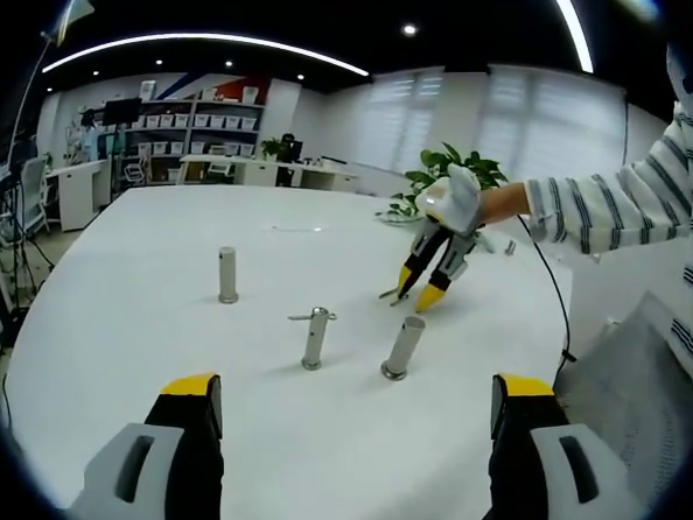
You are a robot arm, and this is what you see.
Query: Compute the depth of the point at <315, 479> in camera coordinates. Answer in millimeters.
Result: 114 millimeters.
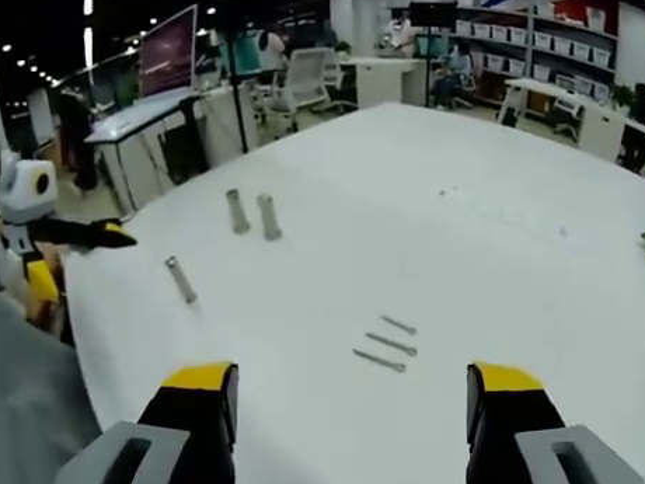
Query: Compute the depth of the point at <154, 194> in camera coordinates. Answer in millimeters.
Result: 1884 millimeters.
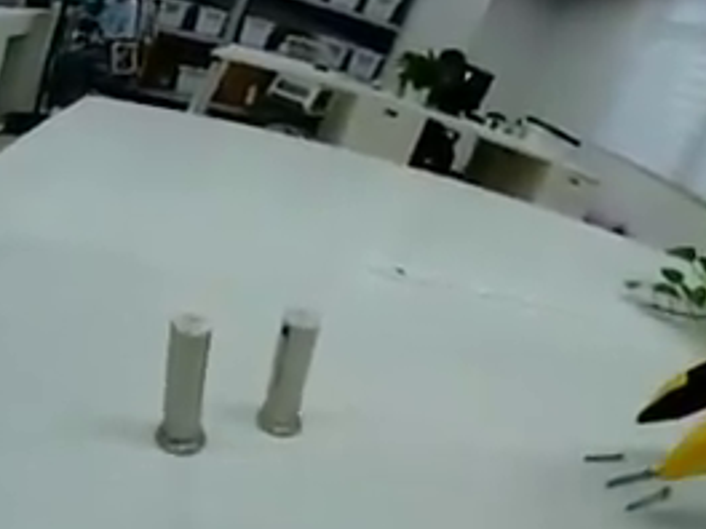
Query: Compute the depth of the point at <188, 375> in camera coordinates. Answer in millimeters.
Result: 251 millimeters.
